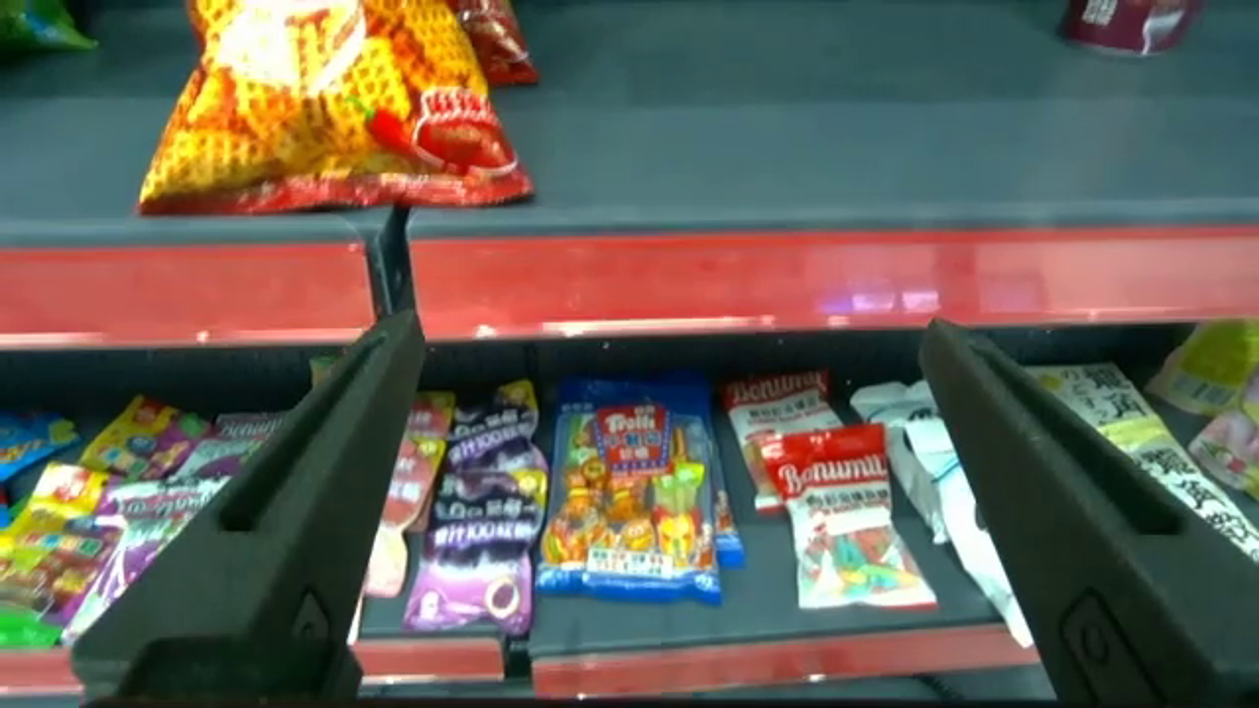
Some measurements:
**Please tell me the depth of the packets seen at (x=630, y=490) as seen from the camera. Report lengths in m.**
Around 0.526 m.

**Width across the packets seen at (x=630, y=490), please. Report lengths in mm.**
Best guess: 134 mm.

